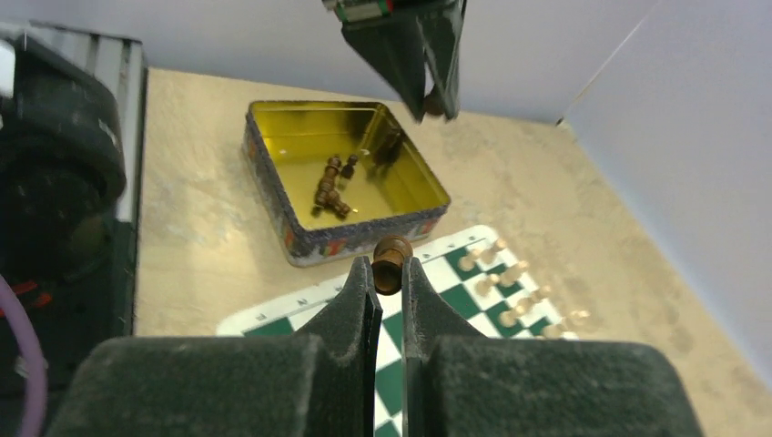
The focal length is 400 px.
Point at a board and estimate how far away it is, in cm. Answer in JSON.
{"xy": [282, 314], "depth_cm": 32.9}
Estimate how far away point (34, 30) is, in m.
0.415
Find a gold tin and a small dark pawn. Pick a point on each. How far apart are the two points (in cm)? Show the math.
Gold tin: pixel (301, 132), depth: about 45.4 cm
Small dark pawn: pixel (347, 172), depth: about 44.8 cm
Gap in the image plane: about 7.1 cm
Depth gap = 45.4 - 44.8 = 0.6 cm
Total distance = sqrt(gap in the image plane^2 + depth gap^2) = sqrt(7.1^2 + 0.6^2) = 7.1 cm
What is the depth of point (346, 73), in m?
0.573
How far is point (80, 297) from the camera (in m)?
0.273
